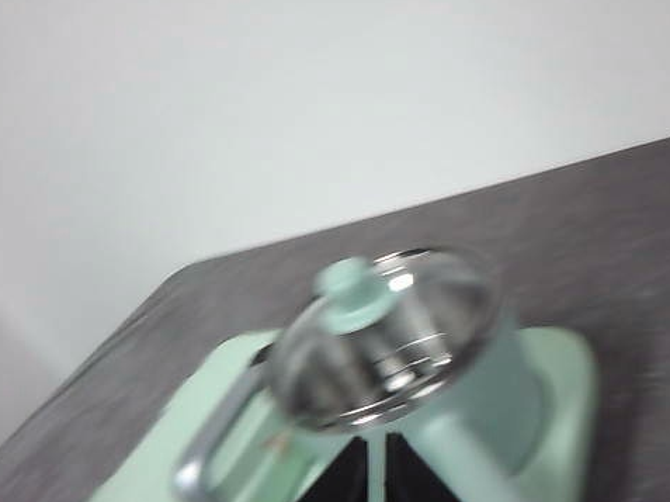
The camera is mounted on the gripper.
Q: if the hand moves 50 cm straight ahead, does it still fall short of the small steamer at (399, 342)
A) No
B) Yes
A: A
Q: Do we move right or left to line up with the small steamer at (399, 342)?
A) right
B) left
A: A
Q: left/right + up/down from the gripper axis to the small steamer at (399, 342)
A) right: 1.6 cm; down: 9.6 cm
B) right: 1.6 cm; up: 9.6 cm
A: A
